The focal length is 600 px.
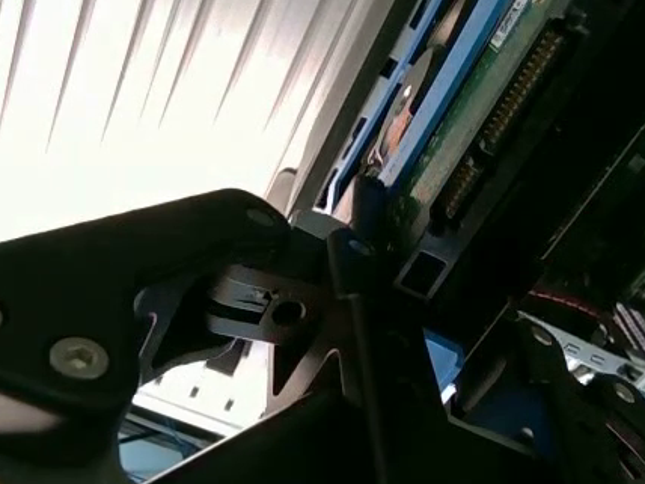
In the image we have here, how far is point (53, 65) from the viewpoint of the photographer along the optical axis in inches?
19.81

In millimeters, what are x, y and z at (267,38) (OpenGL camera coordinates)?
(-42, 158, -480)

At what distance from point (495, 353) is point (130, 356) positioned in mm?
76

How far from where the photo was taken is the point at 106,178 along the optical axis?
545 mm

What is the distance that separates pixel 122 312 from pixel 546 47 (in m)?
0.083

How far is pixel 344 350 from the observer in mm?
92

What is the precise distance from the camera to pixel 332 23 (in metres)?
0.470

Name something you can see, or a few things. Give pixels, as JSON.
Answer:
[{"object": "disk", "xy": [409, 86]}]

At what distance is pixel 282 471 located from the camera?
2.79 inches

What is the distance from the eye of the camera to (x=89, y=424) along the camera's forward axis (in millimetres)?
68

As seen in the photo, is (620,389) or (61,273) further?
(620,389)

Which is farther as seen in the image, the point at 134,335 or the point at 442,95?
the point at 442,95

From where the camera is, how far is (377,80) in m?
0.320

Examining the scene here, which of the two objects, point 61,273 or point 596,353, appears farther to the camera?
point 596,353

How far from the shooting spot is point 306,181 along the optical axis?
345 mm

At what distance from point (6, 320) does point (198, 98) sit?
1.496 ft

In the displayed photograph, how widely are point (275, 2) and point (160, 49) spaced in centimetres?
9.9

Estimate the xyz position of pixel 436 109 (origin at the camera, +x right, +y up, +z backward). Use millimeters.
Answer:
(27, 31, -141)
